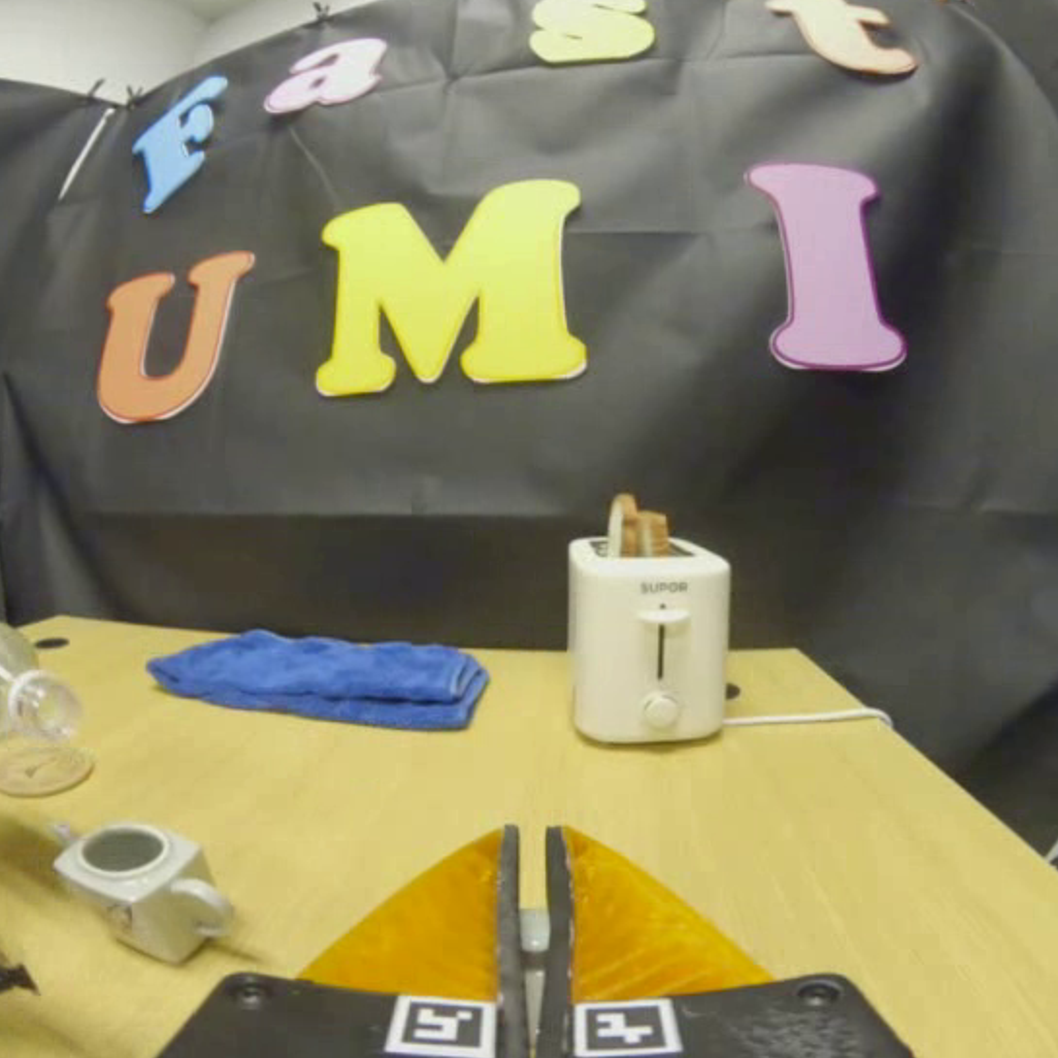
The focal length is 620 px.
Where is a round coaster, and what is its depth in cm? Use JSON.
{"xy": [39, 771], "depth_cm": 33.0}
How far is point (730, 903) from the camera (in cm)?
26.0
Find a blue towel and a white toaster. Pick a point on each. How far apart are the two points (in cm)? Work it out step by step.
Blue towel: at (367, 684), depth ≈ 54.7 cm
White toaster: at (643, 596), depth ≈ 45.2 cm
Gap across the image ≈ 25.8 cm
Depth gap = 54.7 − 45.2 = 9.5 cm
Total distance = √(gap across the image² + depth gap²) = √(25.8² + 9.5²) = 27.5 cm
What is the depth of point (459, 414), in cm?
69.5
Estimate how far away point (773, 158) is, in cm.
55.9
